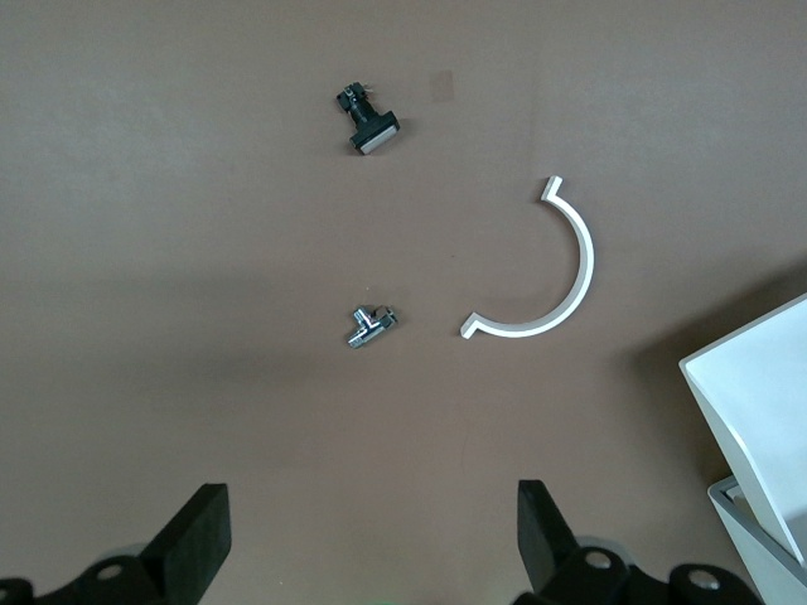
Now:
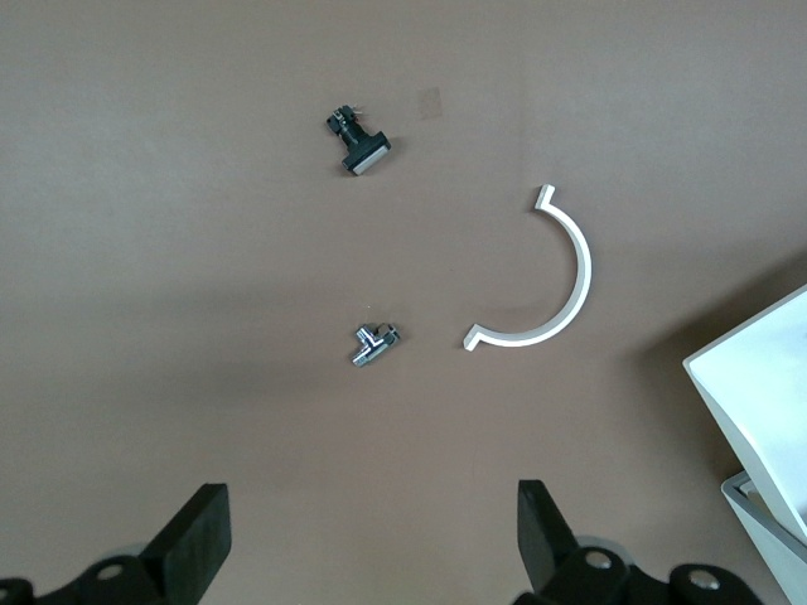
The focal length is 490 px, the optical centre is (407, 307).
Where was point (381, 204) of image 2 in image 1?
[386, 186]
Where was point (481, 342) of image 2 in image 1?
[478, 330]
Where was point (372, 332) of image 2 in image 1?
[370, 314]
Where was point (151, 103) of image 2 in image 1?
[160, 68]
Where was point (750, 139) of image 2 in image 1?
[762, 143]
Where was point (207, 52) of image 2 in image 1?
[219, 19]
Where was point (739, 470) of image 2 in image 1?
[727, 475]
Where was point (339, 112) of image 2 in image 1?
[350, 89]
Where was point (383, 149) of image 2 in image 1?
[392, 129]
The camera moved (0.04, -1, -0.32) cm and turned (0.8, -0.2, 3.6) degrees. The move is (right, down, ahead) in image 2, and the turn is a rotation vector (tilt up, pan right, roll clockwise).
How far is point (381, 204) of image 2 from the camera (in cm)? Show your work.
Match in image 1: (386, 186)
Lens distortion: small
With the camera's turn undone = (386, 186) rotated by (-0.8, 0.2, -3.6) degrees = (380, 195)
Shift in y = 195 - 204 = -9 px, too small to triangulate
Depth ~ 52.5 cm
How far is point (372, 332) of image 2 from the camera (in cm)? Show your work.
Match in image 1: (370, 314)
Lens distortion: small
With the camera's turn undone = (370, 314) rotated by (-0.8, 0.2, -3.6) degrees = (372, 323)
Shift in y = 323 - 332 = -9 px, too small to triangulate
Depth ~ 54.8 cm
